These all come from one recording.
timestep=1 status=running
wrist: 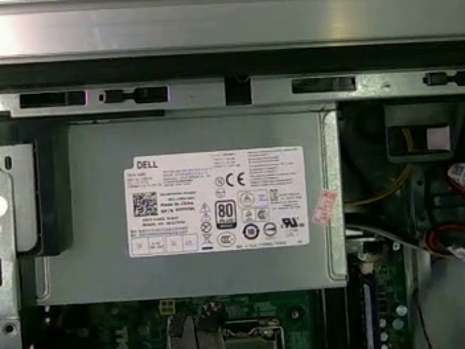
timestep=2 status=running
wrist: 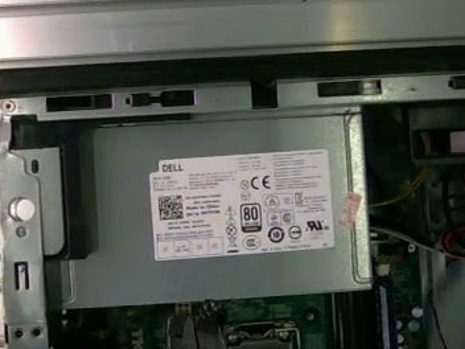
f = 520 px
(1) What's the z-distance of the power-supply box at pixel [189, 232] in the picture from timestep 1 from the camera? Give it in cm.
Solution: 22.2 cm
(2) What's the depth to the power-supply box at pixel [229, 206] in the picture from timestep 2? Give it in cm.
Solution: 22.2 cm
